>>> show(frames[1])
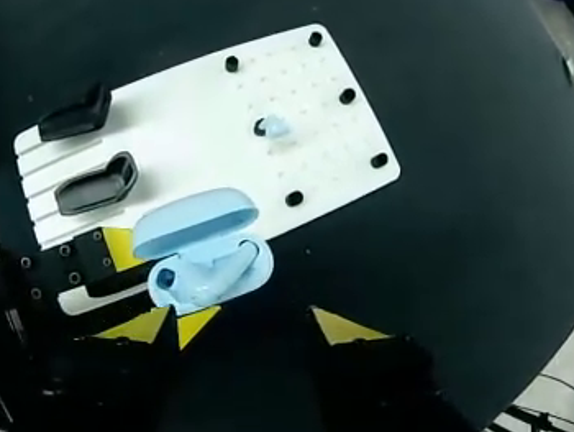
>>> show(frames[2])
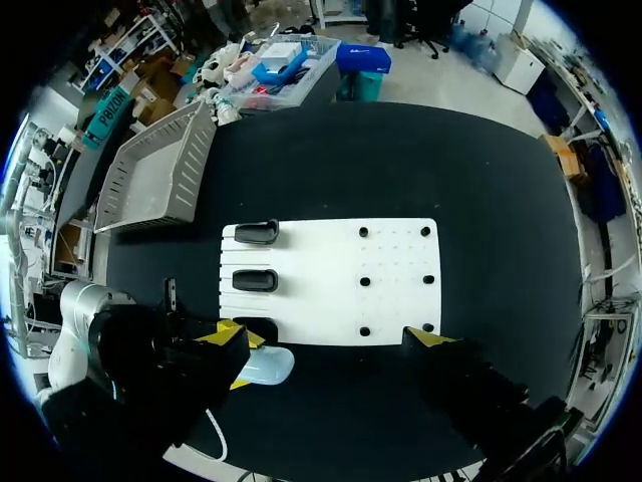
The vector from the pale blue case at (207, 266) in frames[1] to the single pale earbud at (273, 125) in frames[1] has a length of 137 millimetres.
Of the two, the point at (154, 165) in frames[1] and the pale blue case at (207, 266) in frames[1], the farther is the point at (154, 165) in frames[1].
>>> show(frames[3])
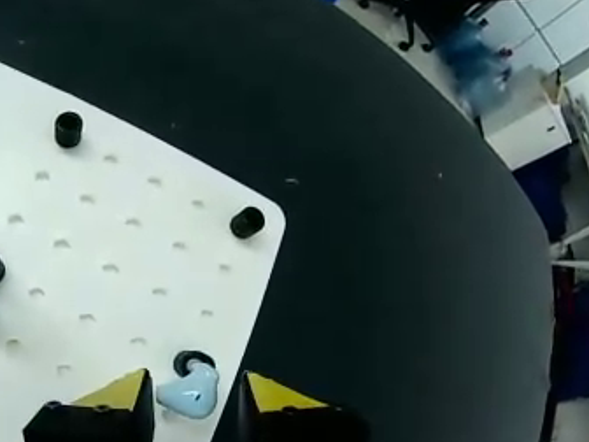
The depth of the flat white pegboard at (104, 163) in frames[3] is 129 millimetres.
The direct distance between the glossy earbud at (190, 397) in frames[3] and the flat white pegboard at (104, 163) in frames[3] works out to 94 millimetres.
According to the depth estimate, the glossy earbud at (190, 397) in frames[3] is 91 millimetres from the camera.
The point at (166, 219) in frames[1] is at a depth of 116 millimetres.
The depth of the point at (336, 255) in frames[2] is 262 millimetres.
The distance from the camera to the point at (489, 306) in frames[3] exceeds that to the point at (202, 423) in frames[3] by 160 millimetres.
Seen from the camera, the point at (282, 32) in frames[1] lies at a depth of 288 millimetres.
